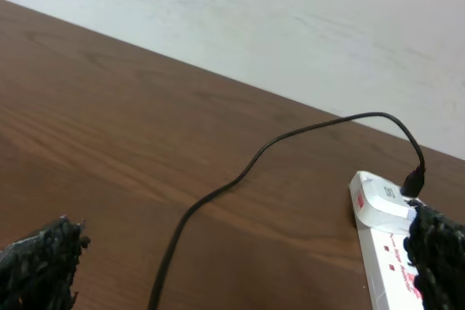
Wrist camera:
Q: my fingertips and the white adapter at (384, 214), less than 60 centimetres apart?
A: yes
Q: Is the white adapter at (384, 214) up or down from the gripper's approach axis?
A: down
